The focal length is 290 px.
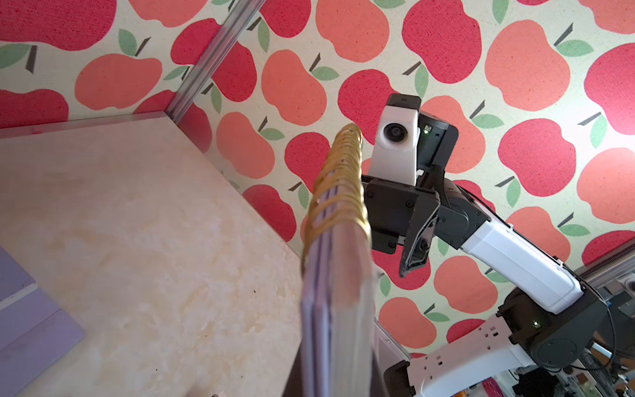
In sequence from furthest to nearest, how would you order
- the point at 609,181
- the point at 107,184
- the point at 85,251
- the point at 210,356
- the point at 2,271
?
the point at 609,181
the point at 107,184
the point at 210,356
the point at 85,251
the point at 2,271

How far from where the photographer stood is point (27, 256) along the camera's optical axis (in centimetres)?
35.6

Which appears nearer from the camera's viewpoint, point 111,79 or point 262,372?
point 262,372

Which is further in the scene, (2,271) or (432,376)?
(432,376)

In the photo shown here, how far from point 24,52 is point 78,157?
152mm

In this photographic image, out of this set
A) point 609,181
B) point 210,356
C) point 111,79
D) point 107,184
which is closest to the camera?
point 210,356

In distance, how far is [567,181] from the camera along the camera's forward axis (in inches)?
25.87

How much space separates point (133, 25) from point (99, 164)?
0.766 ft

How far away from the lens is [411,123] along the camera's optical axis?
23.1 cm

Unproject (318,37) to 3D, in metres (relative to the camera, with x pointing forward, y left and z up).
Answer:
(0.669, -0.002, 0.360)

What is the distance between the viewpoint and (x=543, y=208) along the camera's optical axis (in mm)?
688

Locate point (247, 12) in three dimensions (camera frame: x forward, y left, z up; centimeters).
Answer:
(66.9, 16.5, 41.5)

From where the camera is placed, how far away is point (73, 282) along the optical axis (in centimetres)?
37.4

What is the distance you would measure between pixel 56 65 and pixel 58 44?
3.6cm

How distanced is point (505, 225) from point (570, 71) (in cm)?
46.1

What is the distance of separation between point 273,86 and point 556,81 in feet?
2.12

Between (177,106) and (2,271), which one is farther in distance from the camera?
(177,106)

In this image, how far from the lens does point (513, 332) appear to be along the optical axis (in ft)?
1.49

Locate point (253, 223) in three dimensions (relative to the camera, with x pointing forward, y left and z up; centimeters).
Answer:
(72.3, 15.8, -5.7)

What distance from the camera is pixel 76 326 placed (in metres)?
0.35

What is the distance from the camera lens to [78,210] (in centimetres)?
43.1

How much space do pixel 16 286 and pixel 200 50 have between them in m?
0.57

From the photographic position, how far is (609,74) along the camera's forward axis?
0.57m
